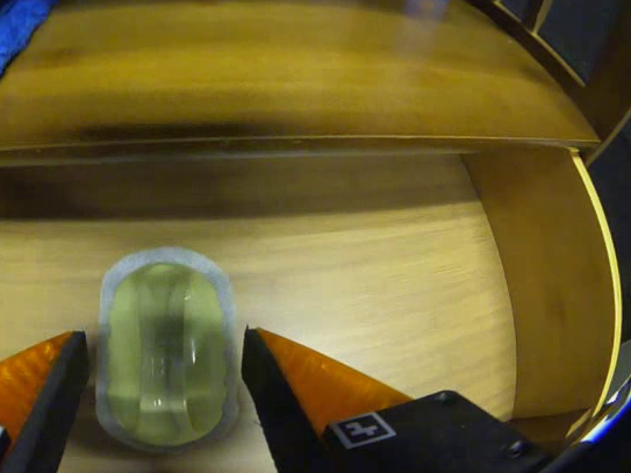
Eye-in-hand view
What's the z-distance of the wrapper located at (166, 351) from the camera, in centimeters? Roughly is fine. 17 cm or so.
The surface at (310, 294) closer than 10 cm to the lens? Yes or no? no
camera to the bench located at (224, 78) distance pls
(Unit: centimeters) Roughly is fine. Approximately 13 cm.
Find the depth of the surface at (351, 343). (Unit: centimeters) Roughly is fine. Estimated at 23 cm.
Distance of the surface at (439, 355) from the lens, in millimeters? 244 mm or so.
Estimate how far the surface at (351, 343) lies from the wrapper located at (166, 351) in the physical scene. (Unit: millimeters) roughly 112 mm
